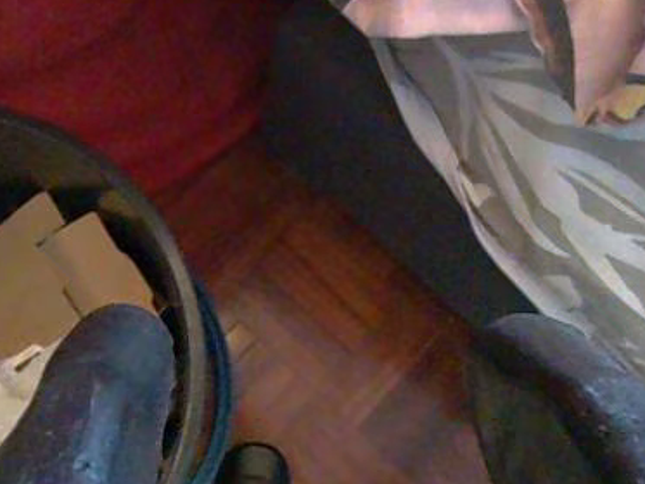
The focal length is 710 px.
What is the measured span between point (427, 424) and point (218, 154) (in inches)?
13.08

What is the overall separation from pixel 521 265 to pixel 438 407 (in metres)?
0.251

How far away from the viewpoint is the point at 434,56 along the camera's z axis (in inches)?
16.50

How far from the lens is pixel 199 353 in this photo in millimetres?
373

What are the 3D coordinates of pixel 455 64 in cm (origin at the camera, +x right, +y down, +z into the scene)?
(7.3, -9.7, 40.5)

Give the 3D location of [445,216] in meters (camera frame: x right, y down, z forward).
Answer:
(0.088, -0.017, 0.523)

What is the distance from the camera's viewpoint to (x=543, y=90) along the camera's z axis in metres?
0.360

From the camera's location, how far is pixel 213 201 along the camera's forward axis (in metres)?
0.699

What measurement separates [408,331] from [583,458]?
626mm

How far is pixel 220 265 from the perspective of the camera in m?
0.684

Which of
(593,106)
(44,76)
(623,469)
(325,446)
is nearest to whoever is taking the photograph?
(623,469)

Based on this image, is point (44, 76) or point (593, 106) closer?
point (593, 106)

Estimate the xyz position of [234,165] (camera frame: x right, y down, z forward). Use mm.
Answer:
(-92, -76, 711)

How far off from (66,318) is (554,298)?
0.334m

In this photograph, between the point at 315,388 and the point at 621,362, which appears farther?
the point at 315,388

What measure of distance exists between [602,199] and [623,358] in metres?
0.139

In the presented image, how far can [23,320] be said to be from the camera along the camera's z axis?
48.5cm

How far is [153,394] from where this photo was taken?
8.0 centimetres

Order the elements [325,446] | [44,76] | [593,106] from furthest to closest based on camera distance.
1. [325,446]
2. [44,76]
3. [593,106]

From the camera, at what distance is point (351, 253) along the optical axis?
704 mm

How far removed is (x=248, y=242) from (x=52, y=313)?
249 mm

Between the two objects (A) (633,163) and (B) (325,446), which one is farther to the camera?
(B) (325,446)

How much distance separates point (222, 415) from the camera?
1.317 ft
